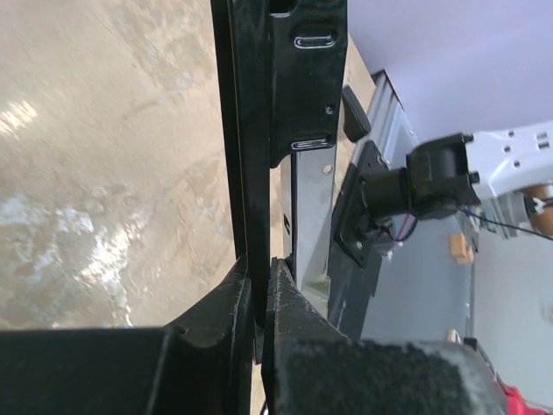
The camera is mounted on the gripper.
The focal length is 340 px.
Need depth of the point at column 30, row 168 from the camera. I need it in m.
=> 0.194 metres
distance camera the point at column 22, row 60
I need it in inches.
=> 7.9 inches
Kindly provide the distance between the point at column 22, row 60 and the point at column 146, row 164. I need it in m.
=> 0.091 metres
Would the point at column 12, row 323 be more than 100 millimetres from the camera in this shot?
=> yes
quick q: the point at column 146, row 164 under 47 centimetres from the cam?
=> yes
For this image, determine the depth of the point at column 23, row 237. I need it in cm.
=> 18.6 centimetres
